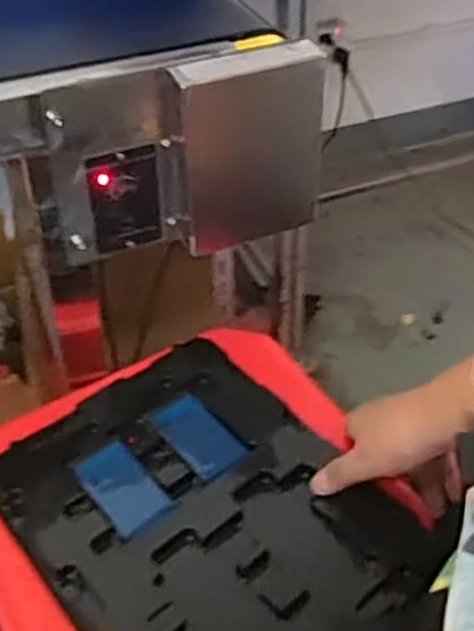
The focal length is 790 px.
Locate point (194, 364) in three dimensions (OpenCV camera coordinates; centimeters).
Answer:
(-3.7, 4.0, 70.2)

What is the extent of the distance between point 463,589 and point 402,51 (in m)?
1.57

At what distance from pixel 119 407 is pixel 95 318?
0.15 metres

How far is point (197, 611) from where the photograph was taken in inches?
21.25

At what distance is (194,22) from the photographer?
0.78m

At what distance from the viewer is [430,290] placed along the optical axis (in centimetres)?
147.5

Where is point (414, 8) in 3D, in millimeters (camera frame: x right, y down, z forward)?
(388, -671, 1657)

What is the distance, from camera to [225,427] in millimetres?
653

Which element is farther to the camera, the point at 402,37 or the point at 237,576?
the point at 402,37

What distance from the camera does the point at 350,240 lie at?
64.52 inches

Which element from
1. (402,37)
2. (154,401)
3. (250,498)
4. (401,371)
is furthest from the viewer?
(402,37)

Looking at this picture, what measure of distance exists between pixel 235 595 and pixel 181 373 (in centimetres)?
20.1

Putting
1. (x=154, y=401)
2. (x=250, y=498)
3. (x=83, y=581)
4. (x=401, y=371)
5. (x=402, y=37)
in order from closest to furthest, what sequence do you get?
(x=83, y=581), (x=250, y=498), (x=154, y=401), (x=401, y=371), (x=402, y=37)

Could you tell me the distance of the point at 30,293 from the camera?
33.54 inches

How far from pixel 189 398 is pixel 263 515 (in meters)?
0.12

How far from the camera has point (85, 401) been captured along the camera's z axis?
0.68m

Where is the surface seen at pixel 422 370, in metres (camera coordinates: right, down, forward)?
(0.316, 0.088, 1.386)

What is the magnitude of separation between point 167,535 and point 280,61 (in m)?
0.36

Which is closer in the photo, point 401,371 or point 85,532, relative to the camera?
point 85,532

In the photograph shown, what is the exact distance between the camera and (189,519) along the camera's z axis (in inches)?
23.03

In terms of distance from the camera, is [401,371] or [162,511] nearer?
[162,511]

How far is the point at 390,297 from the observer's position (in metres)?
1.46

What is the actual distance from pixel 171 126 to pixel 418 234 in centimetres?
111.6
